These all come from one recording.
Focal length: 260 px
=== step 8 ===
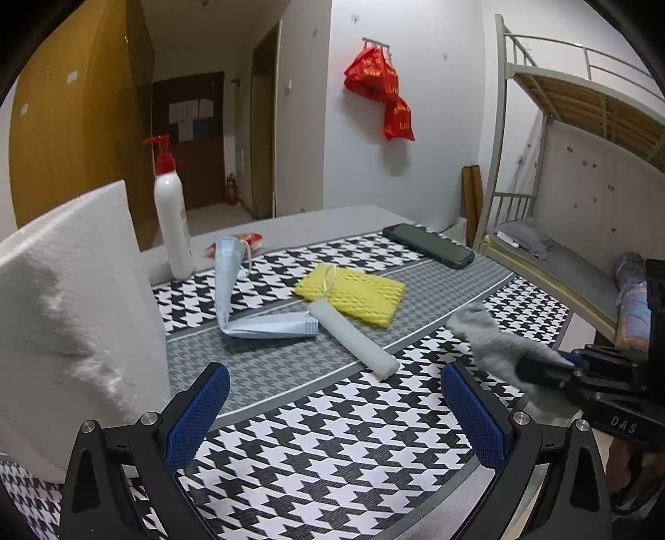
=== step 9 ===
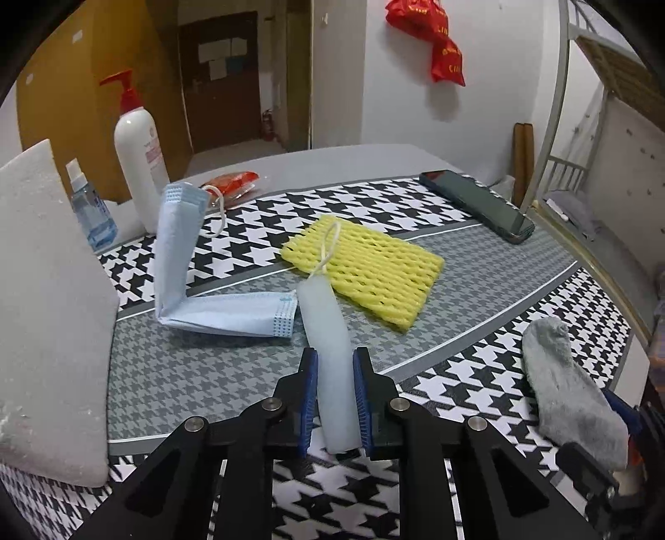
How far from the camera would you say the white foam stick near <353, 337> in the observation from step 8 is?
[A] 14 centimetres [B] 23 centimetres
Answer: [B]
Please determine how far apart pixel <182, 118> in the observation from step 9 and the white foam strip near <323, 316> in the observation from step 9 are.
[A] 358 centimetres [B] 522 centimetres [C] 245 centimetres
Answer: [A]
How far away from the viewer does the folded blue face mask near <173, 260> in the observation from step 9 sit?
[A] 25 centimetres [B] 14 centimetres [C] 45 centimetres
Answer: [B]
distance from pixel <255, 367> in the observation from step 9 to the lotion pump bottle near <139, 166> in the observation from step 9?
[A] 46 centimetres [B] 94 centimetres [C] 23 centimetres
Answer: [C]
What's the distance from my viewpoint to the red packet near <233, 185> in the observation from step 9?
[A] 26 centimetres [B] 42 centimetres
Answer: [A]
